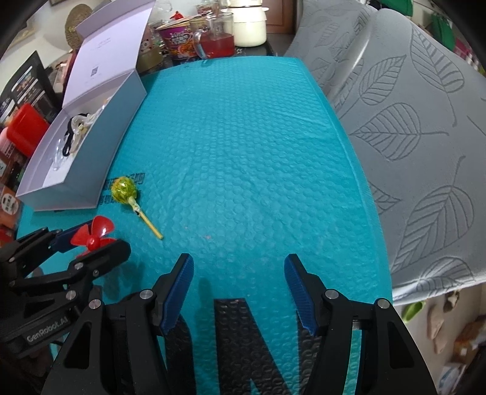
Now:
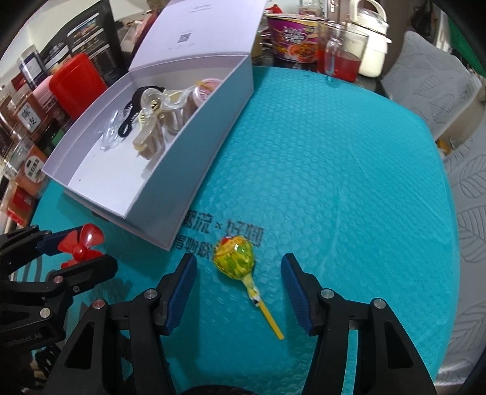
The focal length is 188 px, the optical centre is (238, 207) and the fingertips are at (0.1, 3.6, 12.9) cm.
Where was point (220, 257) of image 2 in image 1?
[113, 190]
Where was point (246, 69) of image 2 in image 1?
[134, 79]
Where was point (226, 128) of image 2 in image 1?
[125, 124]
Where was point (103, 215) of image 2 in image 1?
[60, 206]
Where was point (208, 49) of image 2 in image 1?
[110, 74]
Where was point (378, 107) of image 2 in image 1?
[250, 65]
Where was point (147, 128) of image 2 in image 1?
[76, 141]
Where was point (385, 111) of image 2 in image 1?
[255, 67]
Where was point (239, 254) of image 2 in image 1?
[121, 183]
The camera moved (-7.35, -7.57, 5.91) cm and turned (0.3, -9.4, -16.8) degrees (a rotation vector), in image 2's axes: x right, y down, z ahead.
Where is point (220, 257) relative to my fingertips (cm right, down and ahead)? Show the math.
Same point in image 1: (113, 190)
Lens distortion: too large to triangulate
Depth: about 10.9 cm
Right of the camera = (x - centre x) * depth / focal length = (220 - 238) * 10.9 / 188 = -1.0 cm
Down from the camera = (y - centre y) * depth / focal length = (257 - 207) * 10.9 / 188 = 2.9 cm
From the fingertips = (right, down, depth) - fingertips = (-1.0, 2.9, 10.9) - (0.1, 3.6, 12.9) = (-1.1, -0.7, -2.0) cm
Between the fingers? maybe
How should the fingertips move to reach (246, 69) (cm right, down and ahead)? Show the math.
Same point in image 1: (134, 79)
Lens distortion: too large to triangulate
Depth: about 17.3 cm
Right of the camera: about 0.9 cm
Down from the camera: about -16.0 cm
From the fingertips = (right, down, depth) - fingertips = (0.9, -16.0, 17.3) - (0.1, 3.6, 12.9) = (0.8, -19.6, 4.4) cm
Between the fingers? no
